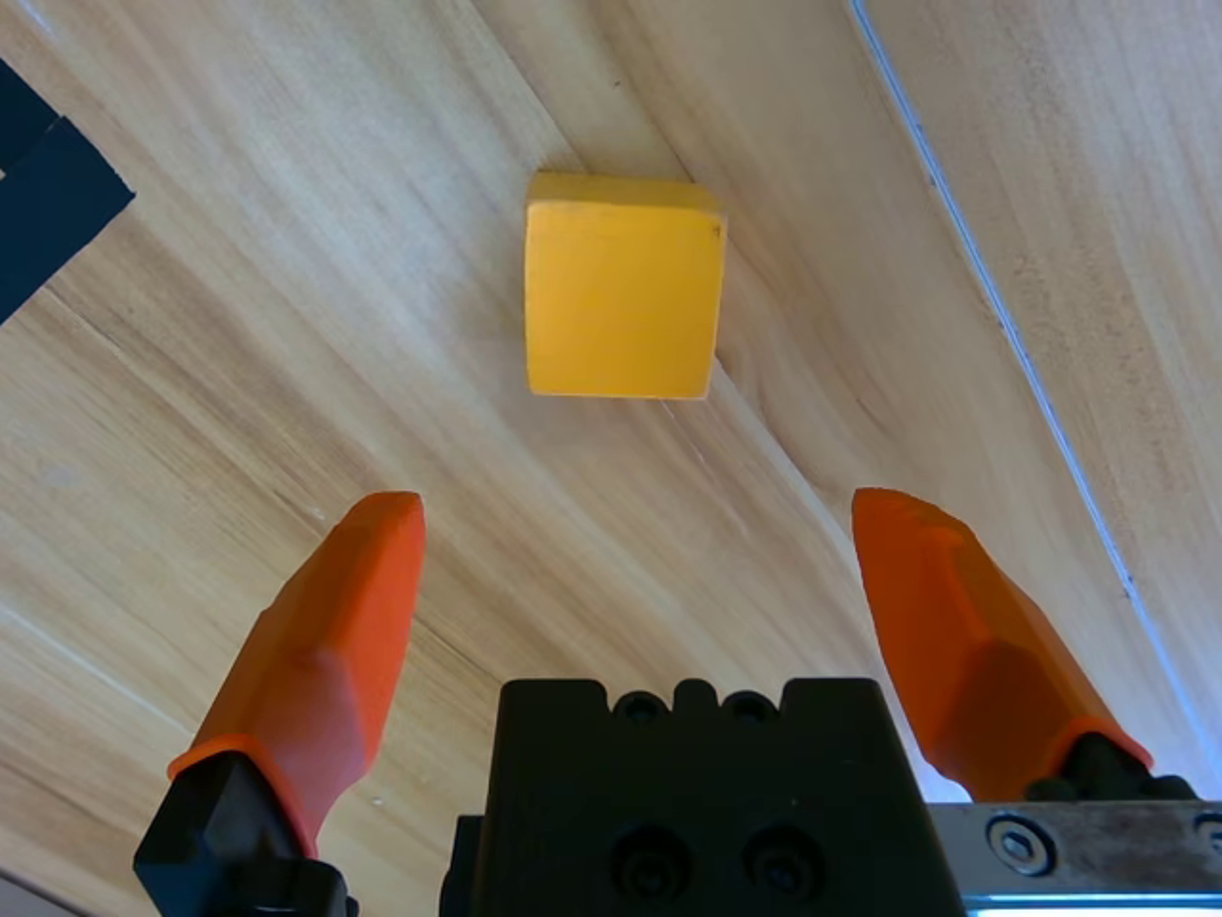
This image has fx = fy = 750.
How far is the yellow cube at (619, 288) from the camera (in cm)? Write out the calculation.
Real size ≈ 3.8 cm
Edges: (524, 281), (720, 296)
Apparent size = √((720 - 524)² + (296 - 281)²) = 197 px
Depth = focal length × real size / apparent size = 750 × 3.8 / 197 = 14.5 cm
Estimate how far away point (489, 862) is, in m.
0.065
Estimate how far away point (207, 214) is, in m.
0.174
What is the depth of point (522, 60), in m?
0.161
